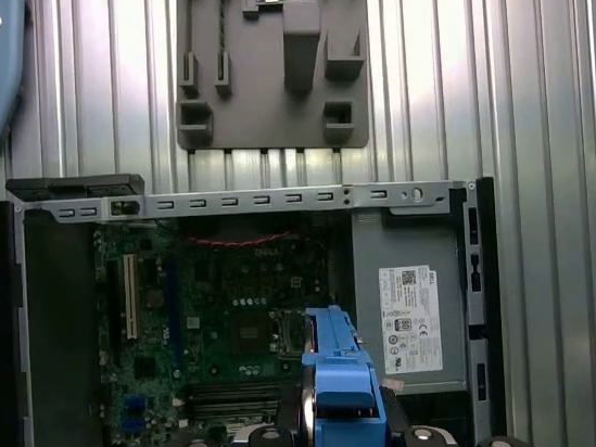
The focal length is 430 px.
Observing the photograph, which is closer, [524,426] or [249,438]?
[249,438]

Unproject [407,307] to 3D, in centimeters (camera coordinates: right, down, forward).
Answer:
(8.0, 6.2, 31.0)

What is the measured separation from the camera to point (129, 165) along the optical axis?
18.67 inches

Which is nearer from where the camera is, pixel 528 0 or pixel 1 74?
pixel 1 74

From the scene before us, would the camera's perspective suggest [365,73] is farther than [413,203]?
Yes

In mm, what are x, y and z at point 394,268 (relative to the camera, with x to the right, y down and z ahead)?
(71, 33, 312)

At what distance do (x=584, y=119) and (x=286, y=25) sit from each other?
0.369 metres

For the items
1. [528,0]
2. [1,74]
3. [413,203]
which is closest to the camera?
[413,203]

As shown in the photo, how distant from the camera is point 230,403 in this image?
1.439 feet

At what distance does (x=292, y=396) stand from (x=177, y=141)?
388mm

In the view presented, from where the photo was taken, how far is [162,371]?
0.444 m

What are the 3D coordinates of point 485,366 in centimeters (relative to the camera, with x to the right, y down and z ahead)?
(13.4, 10.2, 29.9)

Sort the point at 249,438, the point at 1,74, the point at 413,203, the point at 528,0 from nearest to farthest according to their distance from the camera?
the point at 249,438 < the point at 413,203 < the point at 1,74 < the point at 528,0

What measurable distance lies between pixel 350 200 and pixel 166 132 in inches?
10.47

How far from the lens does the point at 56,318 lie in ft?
1.161

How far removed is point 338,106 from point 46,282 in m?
0.307

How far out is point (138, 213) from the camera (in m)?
0.298

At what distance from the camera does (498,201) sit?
0.476 metres

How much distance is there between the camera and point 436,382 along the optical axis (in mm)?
307

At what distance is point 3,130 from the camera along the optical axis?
0.450m

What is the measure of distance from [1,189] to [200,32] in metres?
0.275

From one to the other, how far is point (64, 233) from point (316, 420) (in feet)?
1.125

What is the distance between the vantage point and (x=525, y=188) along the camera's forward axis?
1.564 ft
